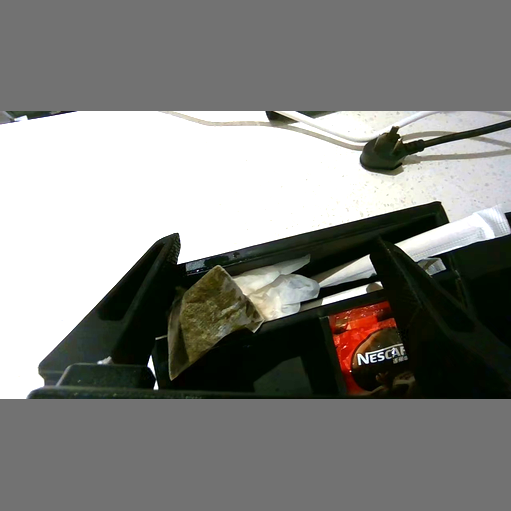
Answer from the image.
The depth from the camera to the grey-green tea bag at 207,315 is 10 cm.
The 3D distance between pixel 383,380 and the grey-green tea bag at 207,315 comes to 12 cm.
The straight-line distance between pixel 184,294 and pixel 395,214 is 11 cm.
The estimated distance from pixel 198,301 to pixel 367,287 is 9 cm.
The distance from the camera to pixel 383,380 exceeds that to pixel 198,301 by 5 cm.
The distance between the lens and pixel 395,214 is 14 cm.
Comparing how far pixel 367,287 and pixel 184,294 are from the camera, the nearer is pixel 184,294.
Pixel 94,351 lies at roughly 6 cm from the camera.
